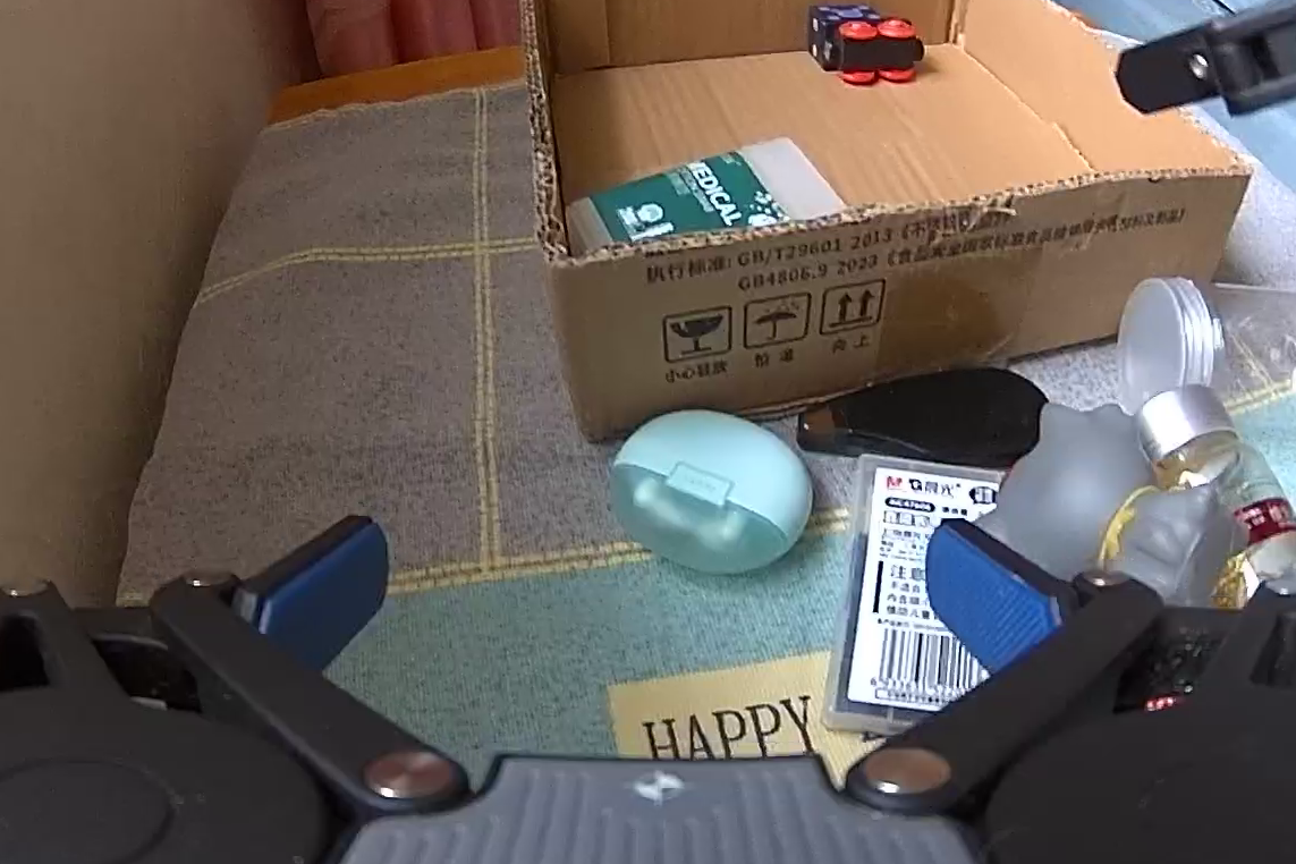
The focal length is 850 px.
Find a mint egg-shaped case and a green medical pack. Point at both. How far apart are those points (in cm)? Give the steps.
Mint egg-shaped case: pixel (710, 490), depth ≈ 23.5 cm
Green medical pack: pixel (701, 204), depth ≈ 27.2 cm
Offset across the image ≈ 8.6 cm
Depth offset = 27.2 - 23.5 = 3.7 cm
Straight-line distance = √(offset across the image² + depth offset²) = √(8.6² + 3.7²) = 9.4 cm
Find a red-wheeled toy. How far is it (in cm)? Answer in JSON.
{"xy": [865, 44], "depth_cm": 41.1}
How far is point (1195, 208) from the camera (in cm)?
25.2
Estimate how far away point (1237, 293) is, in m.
0.316
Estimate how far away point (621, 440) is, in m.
0.276
